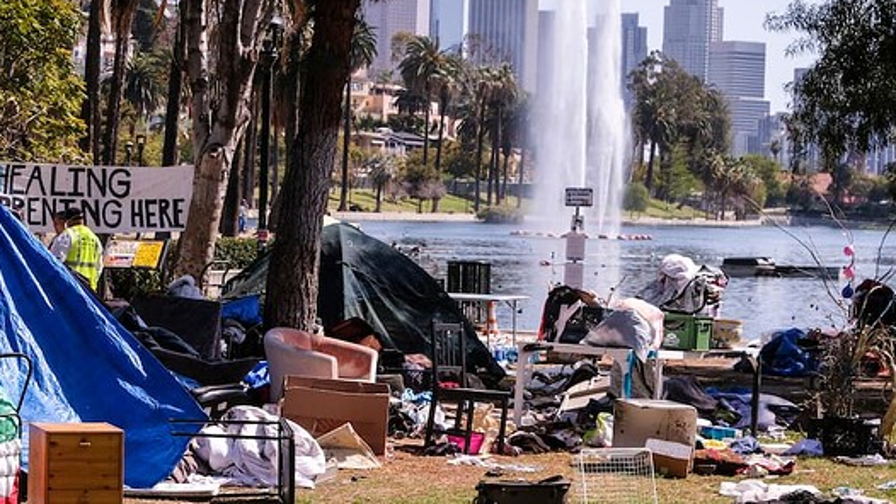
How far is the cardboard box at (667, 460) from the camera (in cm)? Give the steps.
Edge pixels: (645, 447), (694, 448)
Actual span ≈ 33.7 cm
Span in the image = √((694 - 645)² + (448 - 447)²) = 49 px
Focal length ≈ 1700 px
Distance from the camera = focal length · actual span / span in the image = 1700 · 33.7 / 49 = 1169.2 cm
